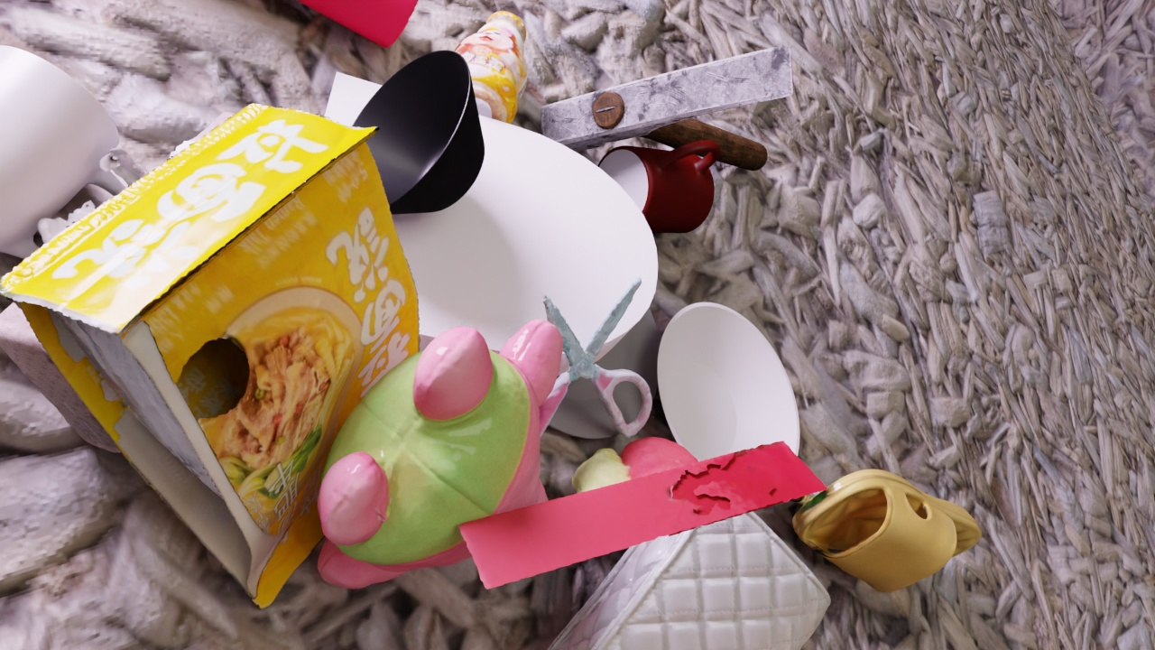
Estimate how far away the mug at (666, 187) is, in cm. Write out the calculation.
Endpoints: (600, 161), (716, 161)
Real size: about 10.2 cm
Size in the image = 716 - 600 = 116 px
Focal length: about 830 px
Depth = focal length * real size / size in the image = 830 * 10.2 / 116 = 73.0 cm
